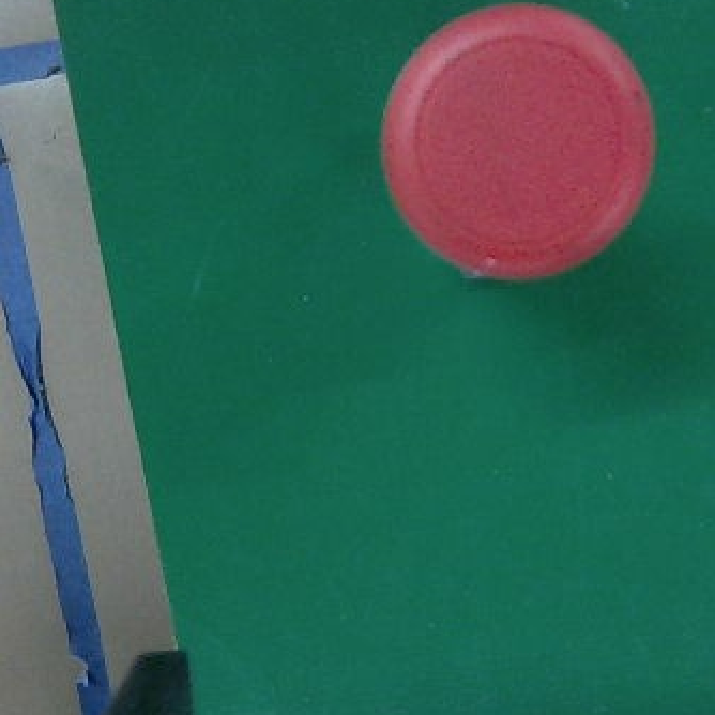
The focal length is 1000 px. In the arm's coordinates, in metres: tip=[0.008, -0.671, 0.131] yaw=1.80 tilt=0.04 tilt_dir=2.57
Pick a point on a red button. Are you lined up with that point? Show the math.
Red button: pixel (521, 133)
Spot straight below the gripper: (458, 543)
Offset right in the image ≈ 0.010 m
Offset up in the image ≈ 0.087 m
Image right, in the arm's axes = (cos(yaw), sin(yaw)) = (cos(1.80), sin(1.80)) = (-0.227, 0.974)
Image up, in the arm's axes = (-sin(yaw), cos(yaw)) = (-0.974, -0.227)
Move = offset right · image right + offset up · image up = 0.010 · (-0.227, 0.974) + 0.087 · (-0.974, -0.227) = (-0.087, -0.010) m
Goal = tip + move = (0.008, -0.671) + (-0.087, -0.010) = (-0.079, -0.681) m
Distance to move = √((-0.087)² + (-0.010)²) = 0.088 m
Lined up (within 0.02 m)? 0.088 ≥ 0.02, so no
